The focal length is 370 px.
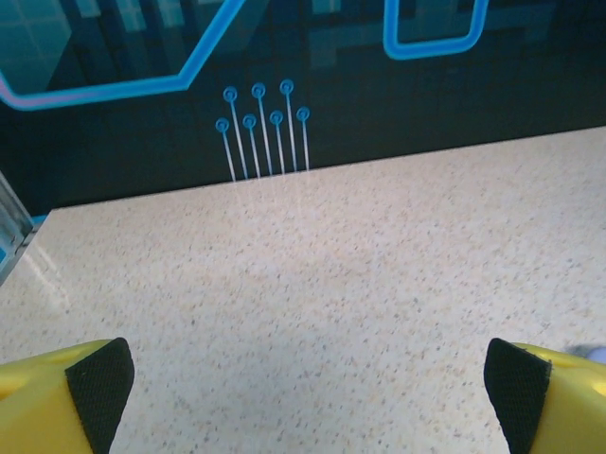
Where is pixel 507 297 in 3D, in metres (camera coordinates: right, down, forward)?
(0.192, 0.066, 0.342)

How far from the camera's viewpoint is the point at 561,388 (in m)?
0.068

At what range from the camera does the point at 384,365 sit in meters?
0.300

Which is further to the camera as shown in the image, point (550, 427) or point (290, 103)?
point (290, 103)

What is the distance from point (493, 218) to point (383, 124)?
7.98 inches

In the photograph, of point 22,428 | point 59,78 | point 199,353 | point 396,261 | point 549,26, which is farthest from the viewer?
point 549,26

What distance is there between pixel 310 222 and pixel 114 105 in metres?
0.289

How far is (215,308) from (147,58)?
0.309 meters

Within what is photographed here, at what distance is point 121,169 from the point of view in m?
0.515

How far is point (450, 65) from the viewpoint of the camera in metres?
0.497

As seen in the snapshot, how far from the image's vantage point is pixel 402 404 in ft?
0.899

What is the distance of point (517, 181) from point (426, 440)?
1.222 feet

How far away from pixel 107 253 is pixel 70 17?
0.877 feet

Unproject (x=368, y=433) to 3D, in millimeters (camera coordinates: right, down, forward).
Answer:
(47, 147, 259)

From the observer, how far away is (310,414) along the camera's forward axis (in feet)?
0.897

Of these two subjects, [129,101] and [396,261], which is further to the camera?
[129,101]

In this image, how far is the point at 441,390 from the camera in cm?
27.9

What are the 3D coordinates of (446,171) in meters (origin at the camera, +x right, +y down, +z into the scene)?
(0.203, -0.078, 0.521)

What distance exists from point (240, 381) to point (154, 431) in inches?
2.80

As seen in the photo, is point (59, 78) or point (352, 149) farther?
point (352, 149)

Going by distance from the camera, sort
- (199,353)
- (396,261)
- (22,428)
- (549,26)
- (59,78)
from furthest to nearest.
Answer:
(549,26)
(59,78)
(396,261)
(199,353)
(22,428)

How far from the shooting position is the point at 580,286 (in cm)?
34.5

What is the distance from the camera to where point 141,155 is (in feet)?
1.664
